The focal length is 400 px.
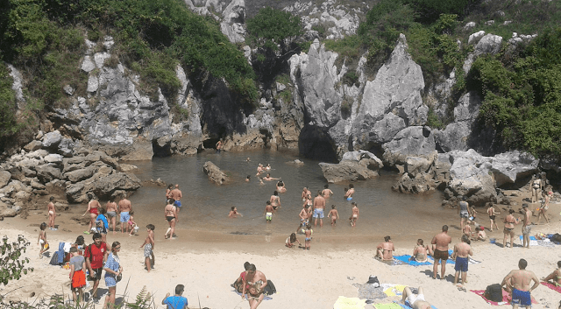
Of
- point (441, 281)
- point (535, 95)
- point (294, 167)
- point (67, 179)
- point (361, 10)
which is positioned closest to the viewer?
point (441, 281)

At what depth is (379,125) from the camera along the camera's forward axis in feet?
94.1

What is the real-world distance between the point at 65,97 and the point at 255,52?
19.2 m

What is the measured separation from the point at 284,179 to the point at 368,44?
13509 millimetres

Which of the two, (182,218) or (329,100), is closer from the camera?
(182,218)

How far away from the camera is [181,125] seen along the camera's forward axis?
1287 inches

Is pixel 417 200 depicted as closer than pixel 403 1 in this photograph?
Yes

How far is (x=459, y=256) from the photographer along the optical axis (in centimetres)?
1043

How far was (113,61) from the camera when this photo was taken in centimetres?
2830

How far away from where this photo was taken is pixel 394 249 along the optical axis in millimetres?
12805

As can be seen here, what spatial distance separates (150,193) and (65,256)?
9403 millimetres

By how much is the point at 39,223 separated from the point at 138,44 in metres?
18.7

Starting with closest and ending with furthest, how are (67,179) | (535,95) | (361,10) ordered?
(67,179)
(535,95)
(361,10)

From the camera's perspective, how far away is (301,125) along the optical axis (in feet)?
125

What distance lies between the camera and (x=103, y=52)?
28391 mm

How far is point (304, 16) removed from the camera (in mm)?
46688

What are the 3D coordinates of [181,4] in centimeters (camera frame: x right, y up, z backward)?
(-883, 1330, -3588)

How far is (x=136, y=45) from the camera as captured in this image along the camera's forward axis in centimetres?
2997

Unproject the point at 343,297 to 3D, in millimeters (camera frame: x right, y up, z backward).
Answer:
(1504, -3429, -9703)

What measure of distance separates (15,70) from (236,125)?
18.0 meters

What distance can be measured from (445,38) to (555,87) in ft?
26.8

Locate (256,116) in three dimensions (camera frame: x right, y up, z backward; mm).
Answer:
(-2317, 3624, -38875)
